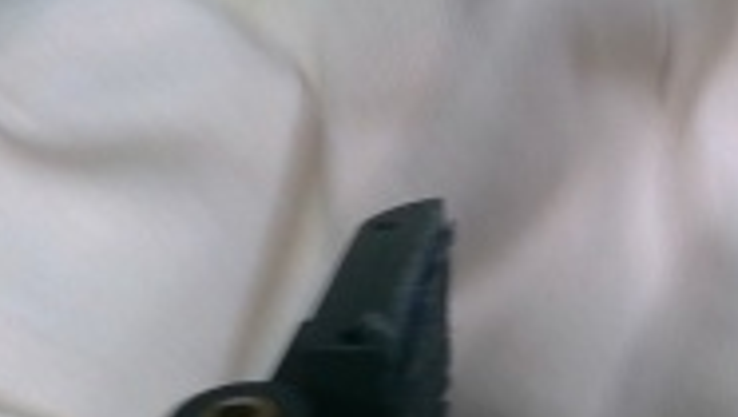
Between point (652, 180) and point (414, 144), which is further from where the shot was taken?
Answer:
Point (414, 144).
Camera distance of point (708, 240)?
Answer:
Roughly 10.9 centimetres.
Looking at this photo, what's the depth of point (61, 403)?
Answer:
Roughly 14.3 centimetres.
